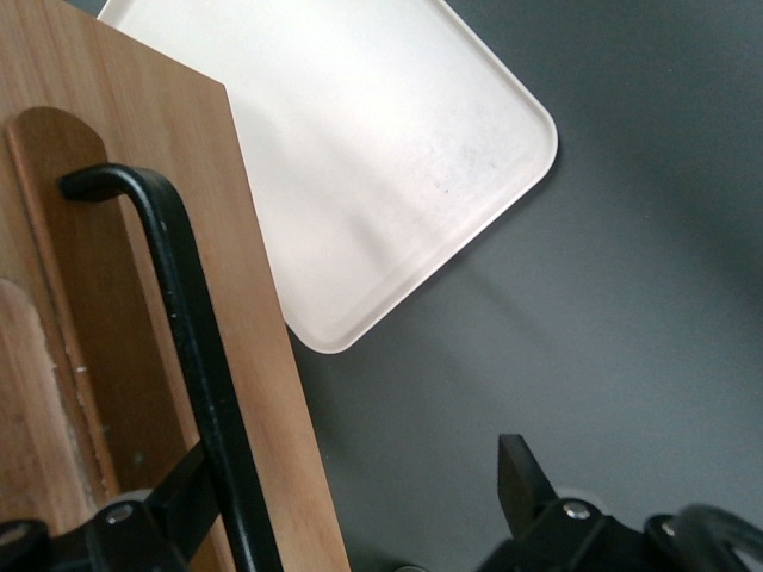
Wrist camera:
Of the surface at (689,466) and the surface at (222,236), the surface at (222,236) is higher.
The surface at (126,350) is 25.9 centimetres above the table.
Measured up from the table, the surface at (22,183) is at 27.5 centimetres.
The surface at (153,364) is 25.0 centimetres above the table.
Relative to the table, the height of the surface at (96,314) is 26.5 centimetres.
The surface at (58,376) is 28.1 centimetres above the table.
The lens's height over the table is 36.7 centimetres.
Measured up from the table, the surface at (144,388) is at 25.6 centimetres.
